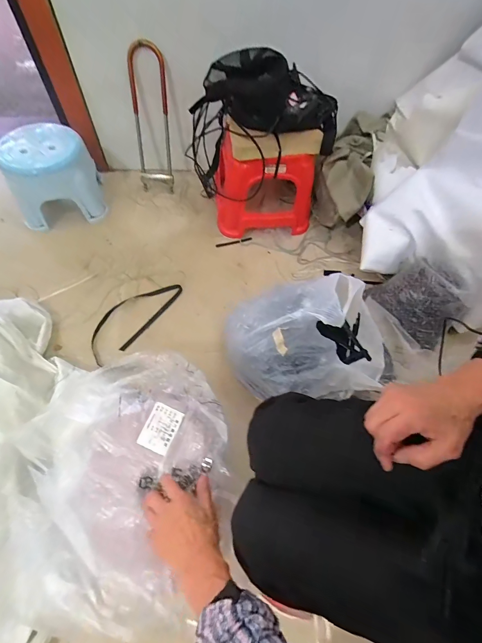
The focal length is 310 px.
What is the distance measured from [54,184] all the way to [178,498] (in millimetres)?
938

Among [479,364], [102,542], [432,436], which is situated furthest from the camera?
[102,542]

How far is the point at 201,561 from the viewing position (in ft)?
1.155

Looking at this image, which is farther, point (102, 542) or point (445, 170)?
point (445, 170)

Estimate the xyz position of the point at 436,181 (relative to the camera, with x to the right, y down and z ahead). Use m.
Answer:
(0.599, -0.428, 0.934)

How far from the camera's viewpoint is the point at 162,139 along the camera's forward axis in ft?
3.517

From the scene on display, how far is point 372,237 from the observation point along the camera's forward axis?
0.898 meters

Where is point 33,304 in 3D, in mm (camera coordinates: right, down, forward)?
(-565, -47, 829)

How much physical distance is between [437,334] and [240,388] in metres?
0.538

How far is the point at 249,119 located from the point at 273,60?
0.146 m

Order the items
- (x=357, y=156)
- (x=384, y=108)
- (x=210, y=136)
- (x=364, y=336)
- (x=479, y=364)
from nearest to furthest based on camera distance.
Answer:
(x=479, y=364) → (x=364, y=336) → (x=210, y=136) → (x=357, y=156) → (x=384, y=108)

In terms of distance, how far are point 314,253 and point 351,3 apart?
0.608m

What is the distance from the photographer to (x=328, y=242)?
1.066 metres

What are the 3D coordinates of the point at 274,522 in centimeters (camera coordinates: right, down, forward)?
(3.7, 22.4, 34.1)

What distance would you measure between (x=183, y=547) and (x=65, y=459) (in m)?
0.263

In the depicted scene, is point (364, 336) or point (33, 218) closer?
point (364, 336)

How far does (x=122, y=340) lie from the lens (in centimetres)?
81.2

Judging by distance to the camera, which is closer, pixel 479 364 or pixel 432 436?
pixel 432 436

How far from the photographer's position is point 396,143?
1017mm

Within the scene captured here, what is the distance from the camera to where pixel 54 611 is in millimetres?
414

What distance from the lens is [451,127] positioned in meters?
0.971

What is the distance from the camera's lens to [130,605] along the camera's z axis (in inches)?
16.70

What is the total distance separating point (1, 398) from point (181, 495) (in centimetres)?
46.3
